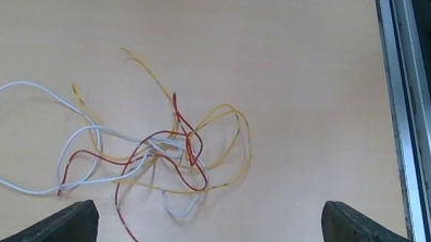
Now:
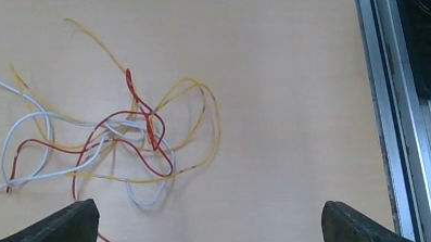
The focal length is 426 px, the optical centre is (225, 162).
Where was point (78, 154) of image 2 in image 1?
[123, 165]
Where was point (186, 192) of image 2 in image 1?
[216, 207]
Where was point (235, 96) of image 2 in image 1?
[266, 124]
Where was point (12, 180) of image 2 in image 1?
[63, 184]
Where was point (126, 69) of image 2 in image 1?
[172, 93]
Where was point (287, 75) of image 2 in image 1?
[315, 108]
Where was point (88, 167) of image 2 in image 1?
[131, 177]
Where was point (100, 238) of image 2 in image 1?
out of view
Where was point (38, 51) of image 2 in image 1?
[95, 74]
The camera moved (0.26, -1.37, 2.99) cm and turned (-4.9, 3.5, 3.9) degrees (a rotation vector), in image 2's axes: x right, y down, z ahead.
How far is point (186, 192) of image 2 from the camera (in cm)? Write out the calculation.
Same point in image 1: (216, 207)
Lens distortion: small
Corrected for the turn = (216, 207) rotated by (4.9, -3.5, -3.9) degrees = (192, 172)
Disparity in y = 172 - 192 = -20 px
Pixels from centre = 172 - 162 = 10 px
Depth = (focal length * move down - pixels from centre * move ahead) / disparity = (426 * (-1.37) - 10 * 2.99) / (-20) = (-583.62 - 29.9) / (-20) = -613.52 / (-20) = 30.7 cm
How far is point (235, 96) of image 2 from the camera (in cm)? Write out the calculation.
Same point in image 1: (266, 124)
Lens distortion: small
Corrected for the turn = (266, 124) rotated by (4.9, -3.5, -3.9) degrees = (236, 85)
Disparity in y = 85 - 96 = -11 px
Pixels from centre = 85 - 162 = -77 px
Depth = (focal length * move down - pixels from centre * move ahead) / disparity = (426 * (-1.37) - (-77) * 2.99) / (-11) = (-583.62 - (-230.23)) / (-11) = -353.39 / (-11) = 32.1 cm
